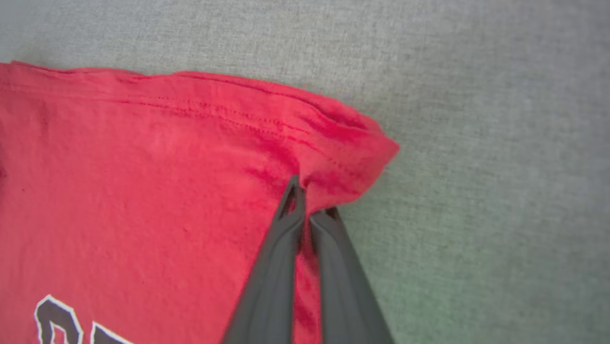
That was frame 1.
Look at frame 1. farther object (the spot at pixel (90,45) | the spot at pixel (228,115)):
The spot at pixel (90,45).
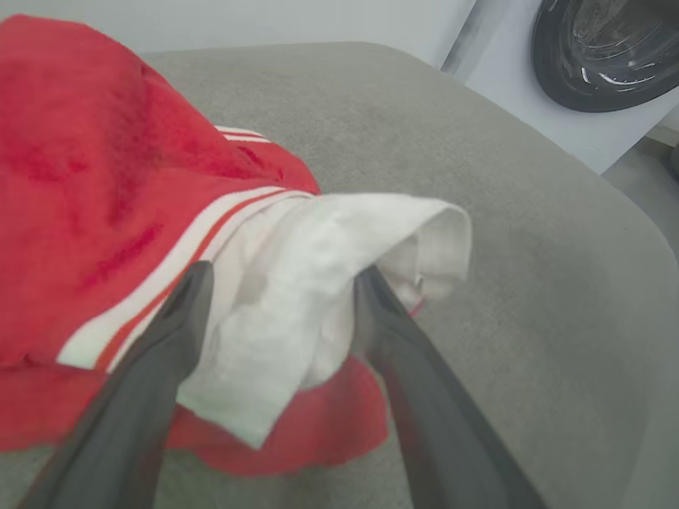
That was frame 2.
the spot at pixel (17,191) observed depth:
10.4 cm.
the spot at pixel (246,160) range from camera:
18.5 cm.
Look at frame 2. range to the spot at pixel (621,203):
39.8 cm.
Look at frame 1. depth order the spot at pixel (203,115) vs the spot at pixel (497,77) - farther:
The spot at pixel (203,115).
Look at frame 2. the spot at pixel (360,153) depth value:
27.2 cm.
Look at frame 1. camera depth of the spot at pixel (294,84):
12.1 cm.
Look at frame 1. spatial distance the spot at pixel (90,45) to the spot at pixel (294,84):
14.3 cm.
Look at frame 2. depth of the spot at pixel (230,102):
26.2 cm.
